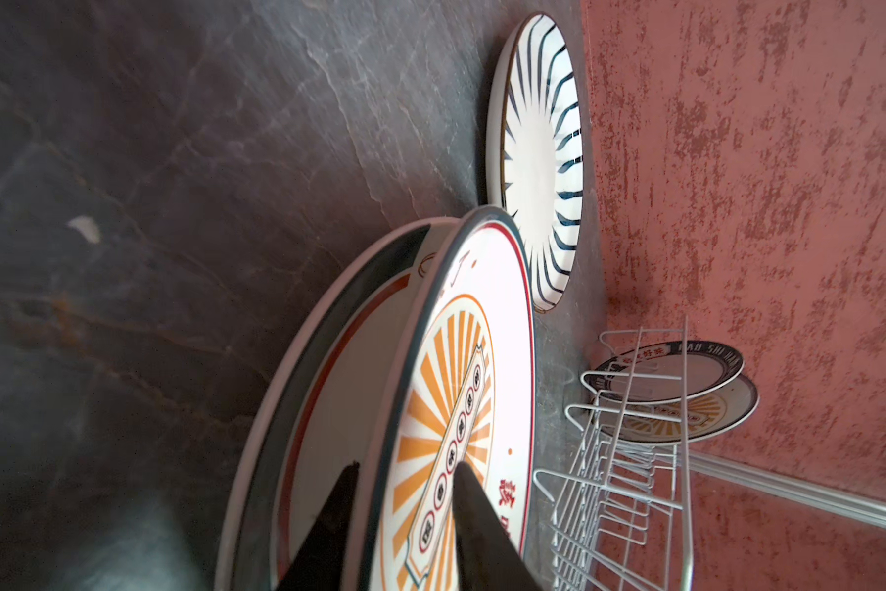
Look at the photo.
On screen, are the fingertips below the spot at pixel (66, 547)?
No
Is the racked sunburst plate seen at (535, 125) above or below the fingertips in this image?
Above
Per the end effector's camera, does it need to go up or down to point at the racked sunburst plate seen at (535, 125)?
Up
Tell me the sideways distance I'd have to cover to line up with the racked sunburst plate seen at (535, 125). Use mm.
102 mm to the right
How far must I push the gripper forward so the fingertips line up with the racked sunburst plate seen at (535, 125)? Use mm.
Around 222 mm
